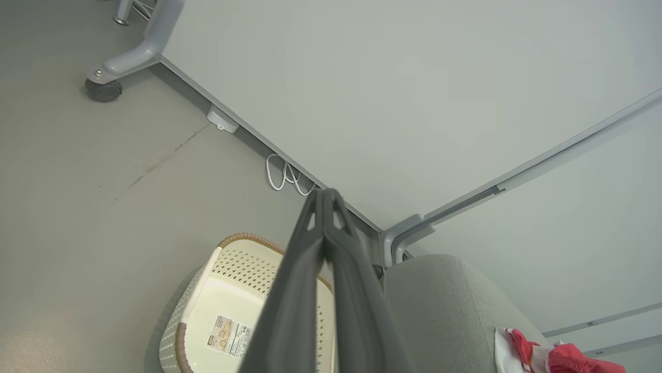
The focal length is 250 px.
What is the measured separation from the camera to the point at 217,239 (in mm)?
570

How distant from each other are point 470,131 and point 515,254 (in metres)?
0.615

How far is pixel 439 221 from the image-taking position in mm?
928

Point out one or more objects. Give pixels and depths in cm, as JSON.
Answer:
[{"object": "basket", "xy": [227, 289], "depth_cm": 51.1}]

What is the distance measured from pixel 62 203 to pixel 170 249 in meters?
0.190

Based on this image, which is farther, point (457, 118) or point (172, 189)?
point (457, 118)

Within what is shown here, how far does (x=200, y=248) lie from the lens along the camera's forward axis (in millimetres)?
533

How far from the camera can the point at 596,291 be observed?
1.053 metres

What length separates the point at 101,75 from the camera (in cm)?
50.7

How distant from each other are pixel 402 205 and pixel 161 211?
71.3 cm

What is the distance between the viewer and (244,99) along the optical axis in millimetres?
702

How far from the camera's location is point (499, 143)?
71.2 cm

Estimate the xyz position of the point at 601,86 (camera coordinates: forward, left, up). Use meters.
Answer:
(0.589, -0.669, 0.229)

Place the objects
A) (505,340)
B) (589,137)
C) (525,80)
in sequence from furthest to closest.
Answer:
(589,137), (525,80), (505,340)

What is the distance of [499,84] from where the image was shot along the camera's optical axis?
61.5cm

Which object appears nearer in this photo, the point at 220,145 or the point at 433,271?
the point at 433,271

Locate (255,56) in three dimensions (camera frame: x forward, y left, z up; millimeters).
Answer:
(628, 190, 307)

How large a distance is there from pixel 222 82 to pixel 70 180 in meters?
0.401
